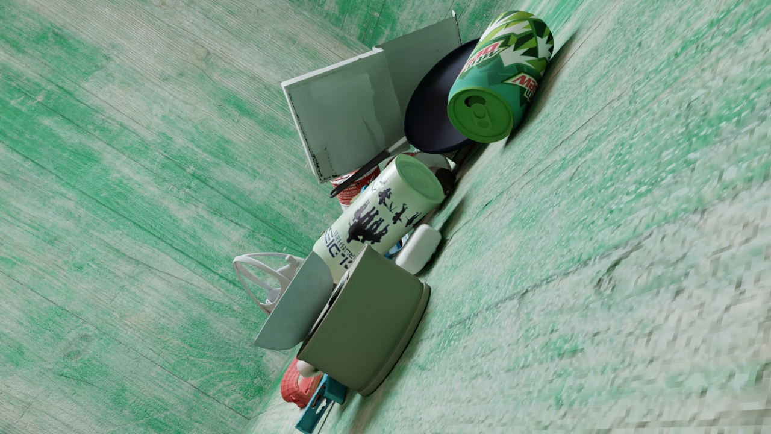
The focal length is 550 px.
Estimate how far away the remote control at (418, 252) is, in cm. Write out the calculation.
Edges: (433, 228), (404, 269)
Real size across the view ~ 5.9 cm
Apparent size = sqrt((433 - 404)**2 + (269 - 228)**2) = 50 px
Depth = focal length * real size / apparent size = 550 * 5.9 / 50 = 64.9 cm
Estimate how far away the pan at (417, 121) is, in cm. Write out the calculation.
Edges: (459, 46), (340, 192)
Real size across the view ~ 27.5 cm
Apparent size = sqrt((459 - 340)**2 + (192 - 46)**2) = 188 px
Depth = focal length * real size / apparent size = 550 * 27.5 / 188 = 80.5 cm
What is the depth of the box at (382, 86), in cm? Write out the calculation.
Edges: (291, 114), (461, 44)
Real size across the view ~ 30.1 cm
Apparent size = sqrt((461 - 291)**2 + (114 - 44)**2) = 184 px
Depth = focal length * real size / apparent size = 550 * 30.1 / 184 = 90.0 cm
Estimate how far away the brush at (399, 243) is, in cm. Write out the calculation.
Edges: (355, 196), (400, 250)
Real size across the view ~ 10.0 cm
Apparent size = sqrt((400 - 355)**2 + (250 - 196)**2) = 70 px
Depth = focal length * real size / apparent size = 550 * 10.0 / 70 = 78.6 cm
